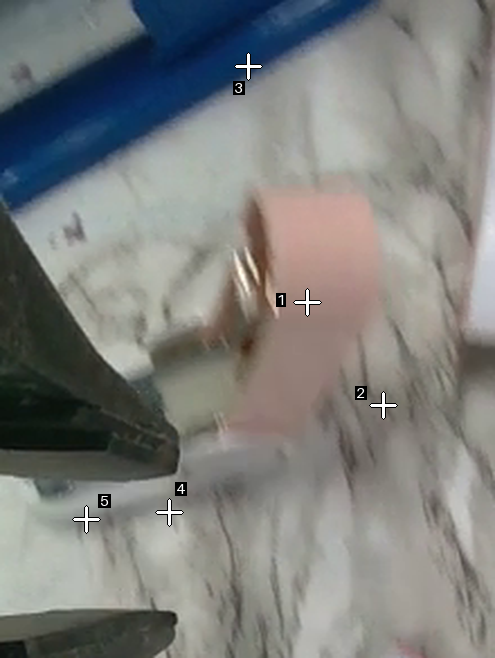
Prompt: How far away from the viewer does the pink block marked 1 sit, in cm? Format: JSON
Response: {"value_cm": 13.8}

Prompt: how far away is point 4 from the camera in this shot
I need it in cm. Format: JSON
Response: {"value_cm": 20.8}

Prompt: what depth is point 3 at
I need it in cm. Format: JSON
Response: {"value_cm": 23.0}

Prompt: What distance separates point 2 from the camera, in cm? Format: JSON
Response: {"value_cm": 20.0}

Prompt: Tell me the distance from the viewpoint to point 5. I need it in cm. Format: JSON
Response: {"value_cm": 21.4}

